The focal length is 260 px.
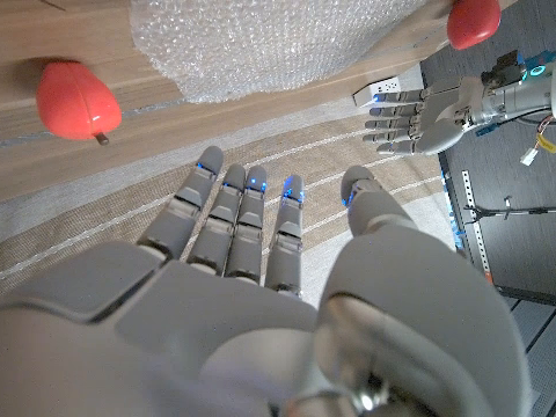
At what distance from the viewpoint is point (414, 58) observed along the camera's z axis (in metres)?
0.748

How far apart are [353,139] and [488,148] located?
1.484 metres

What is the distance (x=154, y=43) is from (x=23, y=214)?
50.4 cm

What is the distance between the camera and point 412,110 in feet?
1.514

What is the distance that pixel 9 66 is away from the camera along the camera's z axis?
0.669 feet

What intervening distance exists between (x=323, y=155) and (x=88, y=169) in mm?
606

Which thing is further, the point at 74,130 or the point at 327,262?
the point at 327,262

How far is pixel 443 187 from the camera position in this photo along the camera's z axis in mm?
1045

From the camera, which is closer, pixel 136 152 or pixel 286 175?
pixel 136 152

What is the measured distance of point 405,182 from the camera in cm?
95.8

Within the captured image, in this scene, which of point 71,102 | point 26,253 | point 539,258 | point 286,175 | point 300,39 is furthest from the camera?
point 539,258

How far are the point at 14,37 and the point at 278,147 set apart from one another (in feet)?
1.954

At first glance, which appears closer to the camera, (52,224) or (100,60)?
(100,60)

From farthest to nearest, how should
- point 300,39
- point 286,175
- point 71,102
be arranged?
point 286,175 > point 300,39 > point 71,102

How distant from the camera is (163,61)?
0.275m

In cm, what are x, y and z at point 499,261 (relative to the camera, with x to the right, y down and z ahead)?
(164.3, 36.4, 190.6)

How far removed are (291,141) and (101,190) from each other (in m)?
0.495

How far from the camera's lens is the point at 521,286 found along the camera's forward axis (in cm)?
183.8

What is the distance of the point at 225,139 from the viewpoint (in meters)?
0.686

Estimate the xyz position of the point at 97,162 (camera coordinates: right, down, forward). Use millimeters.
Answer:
(-348, -81, 498)

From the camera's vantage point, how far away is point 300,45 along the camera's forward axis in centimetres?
36.5

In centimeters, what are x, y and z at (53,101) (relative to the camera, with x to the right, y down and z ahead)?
(-17.9, -7.9, 20.8)

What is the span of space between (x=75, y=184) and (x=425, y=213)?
3.584ft
